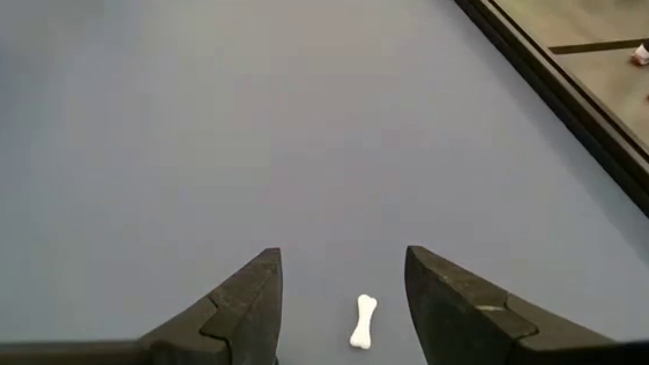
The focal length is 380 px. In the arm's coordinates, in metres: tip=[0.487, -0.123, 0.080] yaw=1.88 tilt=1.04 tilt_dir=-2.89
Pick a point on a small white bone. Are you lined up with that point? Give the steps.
Small white bone: at (364, 321)
Spot straight below the gripper: (313, 357)
Gap right in the image ≈ 0.024 m
Gap up in the image ≈ 0.015 m
Image right, in the arm's axes = (cos(yaw), sin(yaw)) = (cos(1.88), sin(1.88)) = (-0.304, 0.953)
Image up, in the arm's axes = (-sin(yaw), cos(yaw)) = (-0.953, -0.304)
Move = gap right * image right + gap up * image up = 0.024 * (-0.304, 0.953) + 0.015 * (-0.953, -0.304) = (-0.022, 0.018) m
Goal = tip + move = (0.487, -0.123) + (-0.022, 0.018) = (0.465, -0.105) m
Length of the move = sqrt((-0.022)^2 + 0.018^2) = 0.028 m
Lined up (within 0.02 m)? 0.028 >= 0.02, so no
